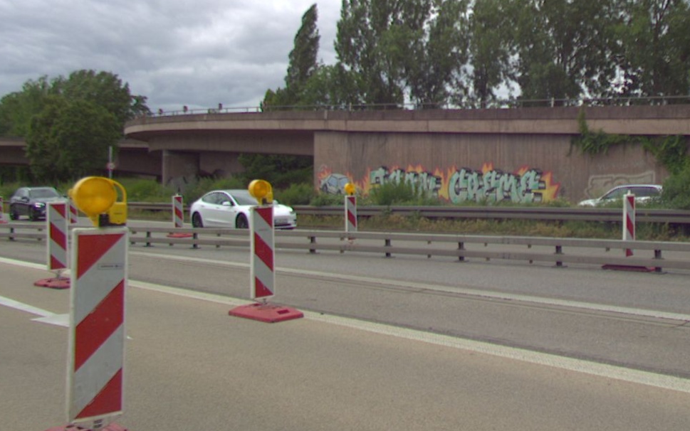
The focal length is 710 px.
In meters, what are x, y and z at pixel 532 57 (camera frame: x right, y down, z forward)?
(13.13, -10.77, 48.25)

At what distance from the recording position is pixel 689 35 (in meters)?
41.7

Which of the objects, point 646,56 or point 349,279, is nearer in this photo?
point 349,279

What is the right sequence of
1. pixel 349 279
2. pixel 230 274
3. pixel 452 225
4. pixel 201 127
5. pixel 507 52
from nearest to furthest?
pixel 349 279 → pixel 230 274 → pixel 452 225 → pixel 507 52 → pixel 201 127

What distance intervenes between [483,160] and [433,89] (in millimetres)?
27508

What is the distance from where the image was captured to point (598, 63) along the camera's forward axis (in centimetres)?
5595

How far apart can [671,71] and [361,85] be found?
37.2 m

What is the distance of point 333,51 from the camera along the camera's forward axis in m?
67.1

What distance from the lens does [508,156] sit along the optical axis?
3463 centimetres

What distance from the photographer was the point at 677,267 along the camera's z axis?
34.8 feet

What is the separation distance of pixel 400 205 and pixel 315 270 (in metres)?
10.5

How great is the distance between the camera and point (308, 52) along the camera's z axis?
80734 millimetres

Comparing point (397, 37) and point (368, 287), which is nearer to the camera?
point (368, 287)

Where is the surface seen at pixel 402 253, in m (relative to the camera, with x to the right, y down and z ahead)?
(1.19, 0.76, 14.58)

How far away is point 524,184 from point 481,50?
21.7m

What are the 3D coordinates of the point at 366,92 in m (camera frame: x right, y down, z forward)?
(2.28, -12.54, 74.42)

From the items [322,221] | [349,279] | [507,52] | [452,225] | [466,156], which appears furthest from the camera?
[507,52]

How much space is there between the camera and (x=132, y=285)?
39.6 feet

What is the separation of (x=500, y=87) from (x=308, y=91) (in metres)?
27.4

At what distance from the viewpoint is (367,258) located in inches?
607

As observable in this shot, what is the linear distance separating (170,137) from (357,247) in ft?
185

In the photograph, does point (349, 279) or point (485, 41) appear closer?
point (349, 279)

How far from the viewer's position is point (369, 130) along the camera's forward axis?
42.2m
